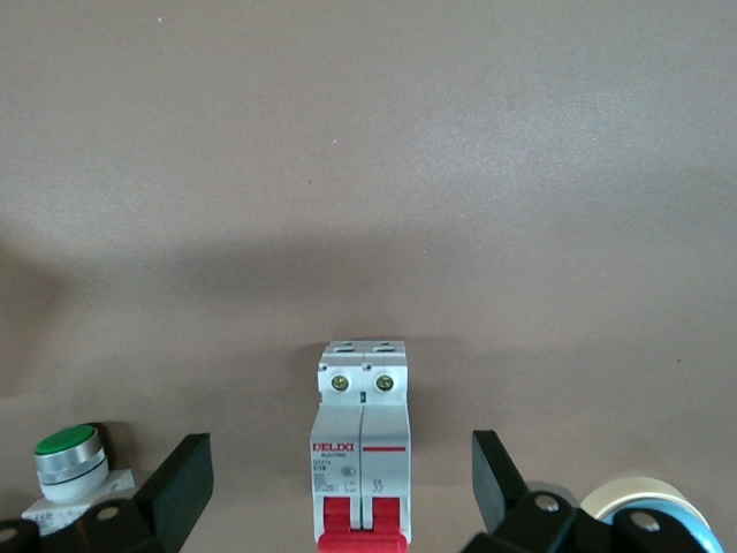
how far left right up down to get on the circuit breaker at (359, 438)
(in cm)
0.7 right and 0.3 up

At what distance from the camera does the circuit breaker at (359, 438) appear, in cm? Number only.
16.0

